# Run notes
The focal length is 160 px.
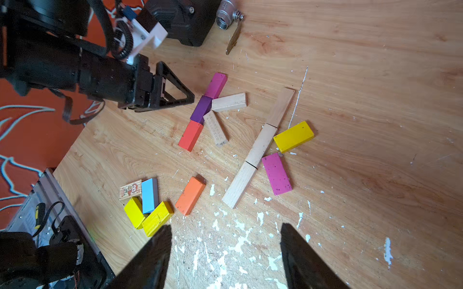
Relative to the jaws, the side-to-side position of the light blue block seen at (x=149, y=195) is 16.1 centimetres left.
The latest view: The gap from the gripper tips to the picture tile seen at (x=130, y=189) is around 34.1 centimetres.
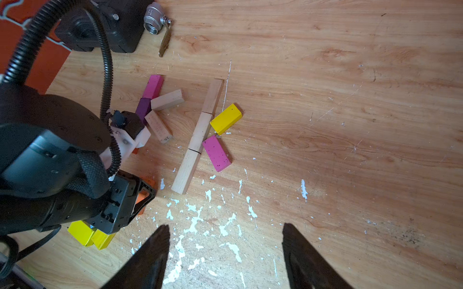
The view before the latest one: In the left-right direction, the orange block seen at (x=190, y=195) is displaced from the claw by 7.0 centimetres left.
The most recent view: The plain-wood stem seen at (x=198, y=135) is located 23.8 centimetres from the end effector's fingertips.
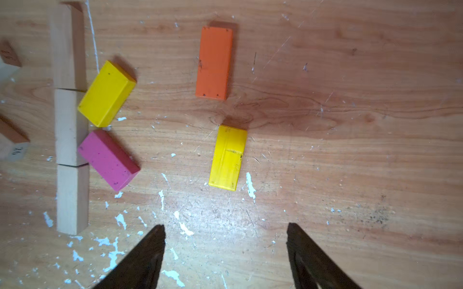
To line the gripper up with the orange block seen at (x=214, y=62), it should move 1.3 centimetres left and 8.1 centimetres up.
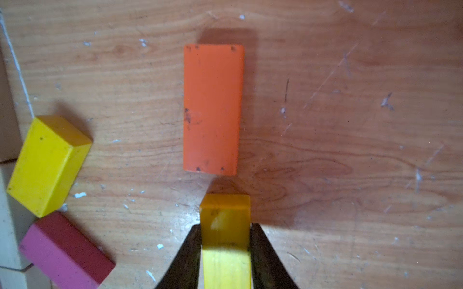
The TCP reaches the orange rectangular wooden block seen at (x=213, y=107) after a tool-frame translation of 0.8 centimetres left, 6.5 centimetres up and 1.8 centimetres forward.
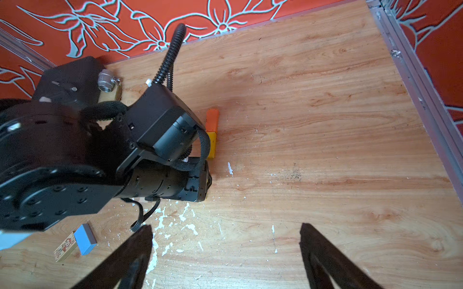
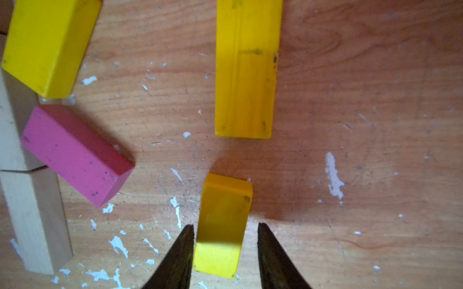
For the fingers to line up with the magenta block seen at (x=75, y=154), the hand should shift 9.1 centimetres left.
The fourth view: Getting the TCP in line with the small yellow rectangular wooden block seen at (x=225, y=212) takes 0.1 centimetres left and 1.8 centimetres up.
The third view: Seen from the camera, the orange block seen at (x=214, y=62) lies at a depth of 15.4 centimetres.
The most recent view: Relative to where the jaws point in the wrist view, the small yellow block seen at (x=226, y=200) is 1.8 centimetres up.
